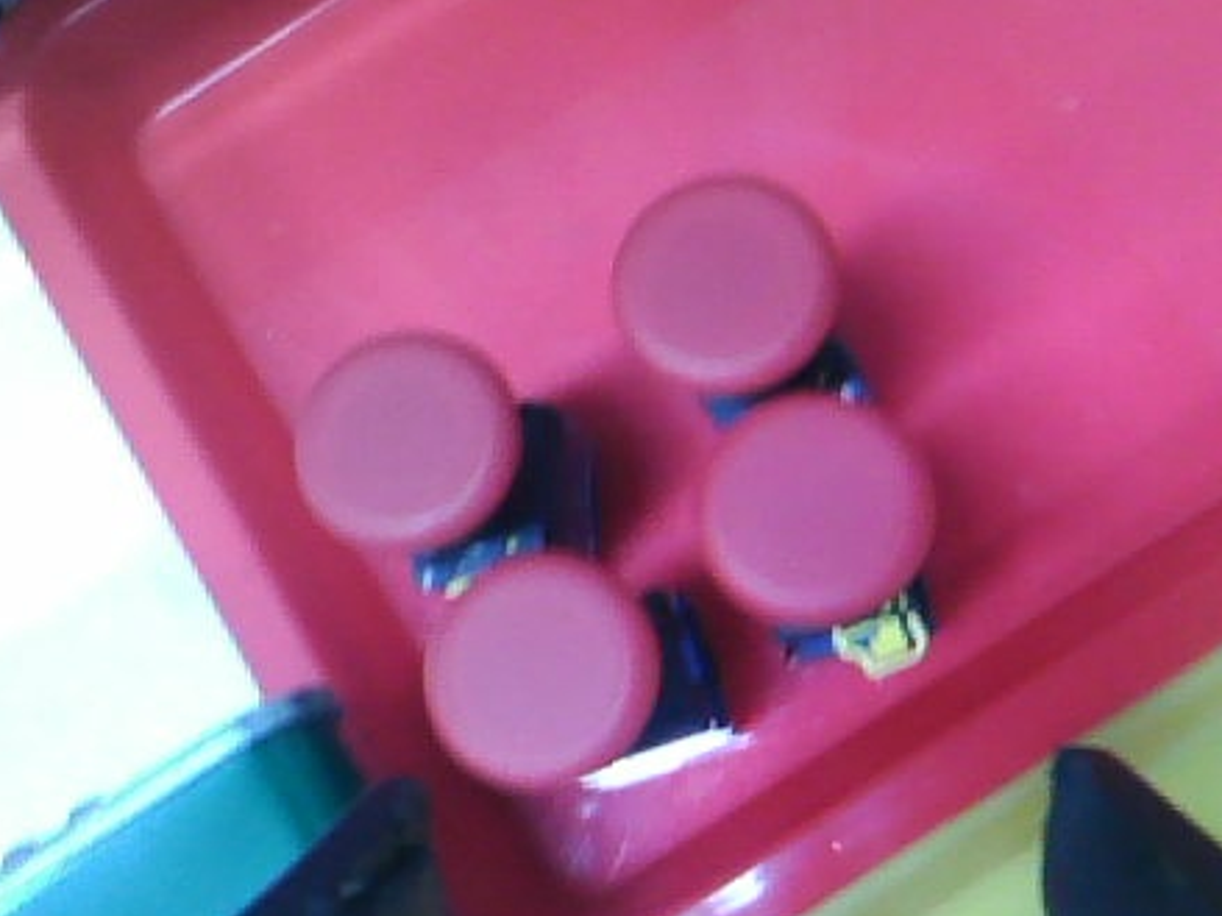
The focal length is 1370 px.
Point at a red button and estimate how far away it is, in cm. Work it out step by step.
Position in the image: (819, 499)
Edge pixels: (702, 510), (933, 510)
Size in the image = 933 - 702 = 231 px
Actual size ≈ 3.6 cm
Depth = focal length · actual size / size in the image = 1370 · 3.6 / 231 = 21.4 cm
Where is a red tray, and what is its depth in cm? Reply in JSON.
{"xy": [1215, 168], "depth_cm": 29.4}
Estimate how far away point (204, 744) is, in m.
0.228
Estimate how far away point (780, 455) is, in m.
0.217
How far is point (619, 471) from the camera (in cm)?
30.1
